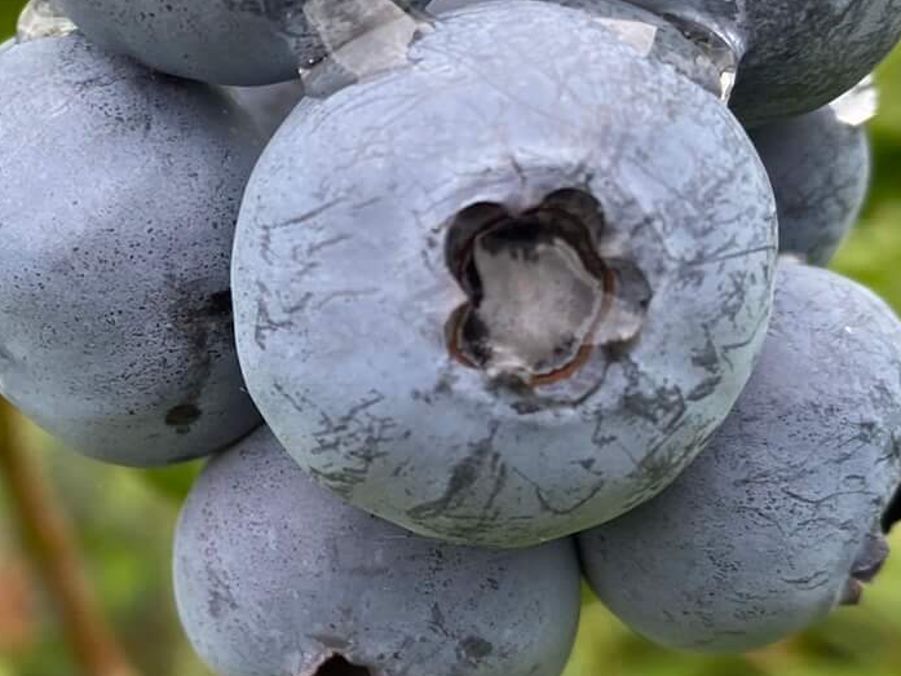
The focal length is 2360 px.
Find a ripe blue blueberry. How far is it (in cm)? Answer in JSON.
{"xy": [500, 277], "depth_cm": 7.7}
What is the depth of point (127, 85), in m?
0.085
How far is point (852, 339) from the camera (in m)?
0.086
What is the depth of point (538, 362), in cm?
7.6
